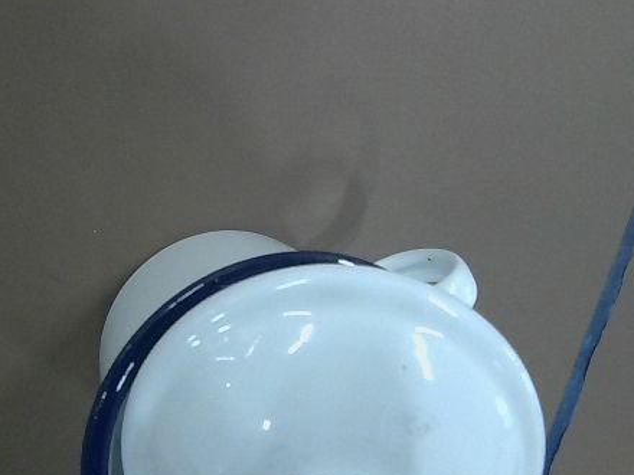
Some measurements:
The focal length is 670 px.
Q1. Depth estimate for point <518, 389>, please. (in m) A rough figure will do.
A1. Somewhere near 0.17 m.

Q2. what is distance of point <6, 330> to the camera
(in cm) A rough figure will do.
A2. About 25 cm from the camera.

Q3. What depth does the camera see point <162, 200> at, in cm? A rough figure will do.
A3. Maybe 26 cm.

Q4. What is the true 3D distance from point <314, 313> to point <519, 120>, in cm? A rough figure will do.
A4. Looks like 19 cm.

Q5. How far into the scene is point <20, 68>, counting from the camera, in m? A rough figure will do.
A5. 0.23 m.

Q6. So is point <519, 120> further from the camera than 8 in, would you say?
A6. yes

